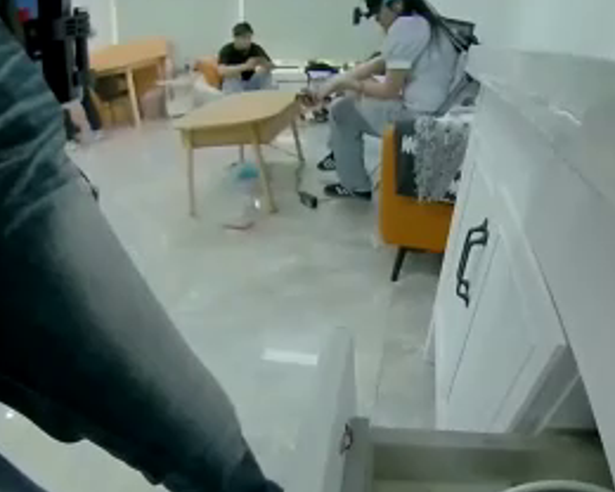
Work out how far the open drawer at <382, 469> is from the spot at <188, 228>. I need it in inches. 70.1
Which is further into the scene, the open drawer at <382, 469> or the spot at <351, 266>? spot at <351, 266>
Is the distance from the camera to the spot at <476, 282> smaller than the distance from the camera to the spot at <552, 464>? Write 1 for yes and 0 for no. 0
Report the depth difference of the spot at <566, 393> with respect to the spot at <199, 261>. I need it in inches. -55.7
